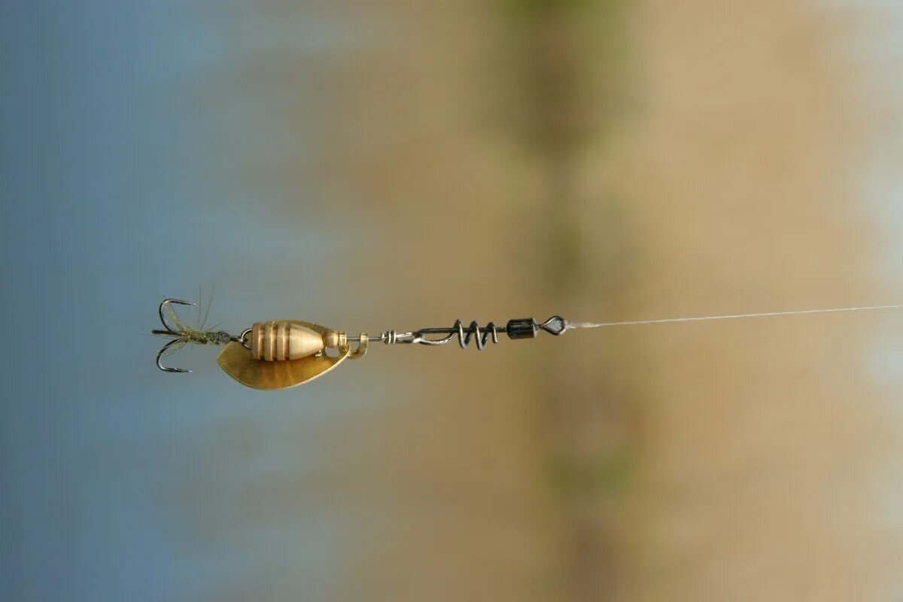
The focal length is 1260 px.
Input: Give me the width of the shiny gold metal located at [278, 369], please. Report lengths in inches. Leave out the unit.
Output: 0.4
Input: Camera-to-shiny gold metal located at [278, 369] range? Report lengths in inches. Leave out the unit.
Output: 8.3
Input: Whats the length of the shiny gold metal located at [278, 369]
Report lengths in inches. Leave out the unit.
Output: 0.9
